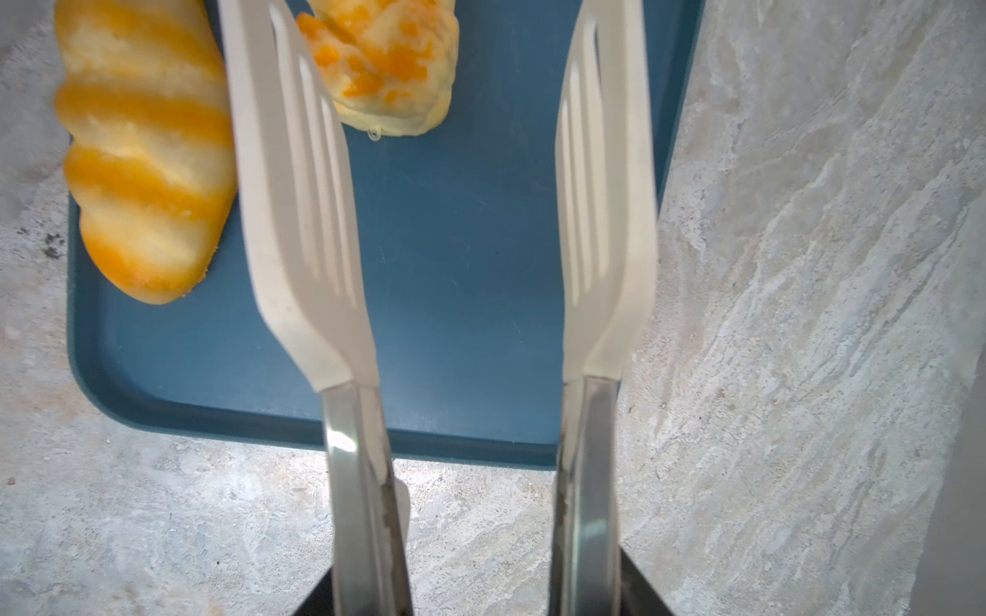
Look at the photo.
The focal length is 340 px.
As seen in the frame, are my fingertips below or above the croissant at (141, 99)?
In the frame, the fingertips are below the croissant at (141, 99).
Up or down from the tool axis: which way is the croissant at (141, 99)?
You'd move up.
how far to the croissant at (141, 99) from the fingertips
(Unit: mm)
I estimate 182 mm.
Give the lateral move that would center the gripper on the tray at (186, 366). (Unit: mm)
It comes to 143 mm to the left.
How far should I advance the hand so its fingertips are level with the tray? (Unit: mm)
Looks like 88 mm.
